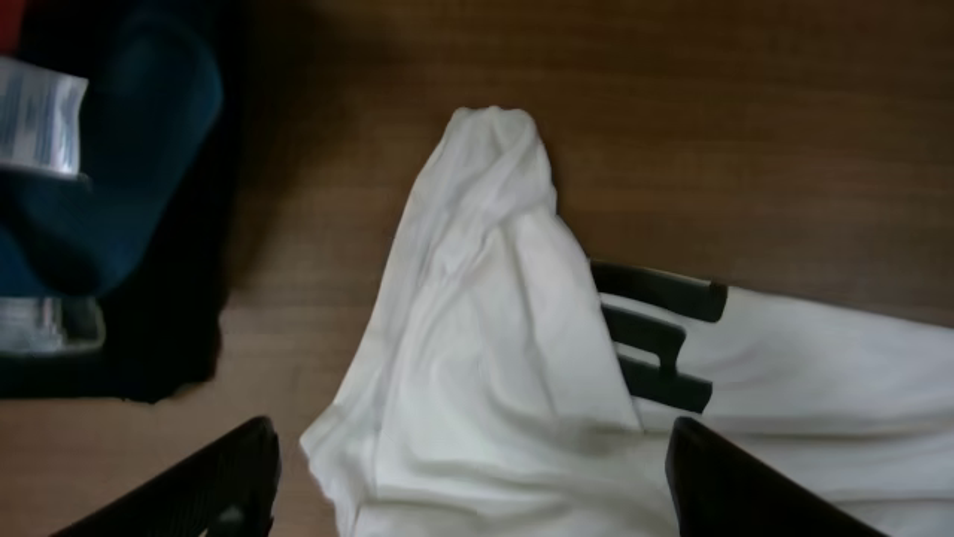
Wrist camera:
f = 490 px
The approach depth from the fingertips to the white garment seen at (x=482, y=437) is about 0.130 metres.
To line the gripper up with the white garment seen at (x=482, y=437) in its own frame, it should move 0.003 metres to the right and 0.130 metres down.
